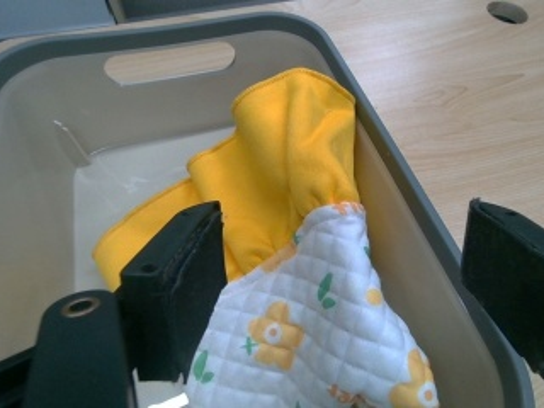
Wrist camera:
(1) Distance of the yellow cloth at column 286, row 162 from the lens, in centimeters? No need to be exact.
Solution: 17 centimeters.
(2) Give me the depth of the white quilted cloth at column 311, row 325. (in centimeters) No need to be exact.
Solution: 16 centimeters.
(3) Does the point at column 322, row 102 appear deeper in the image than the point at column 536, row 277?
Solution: Yes.
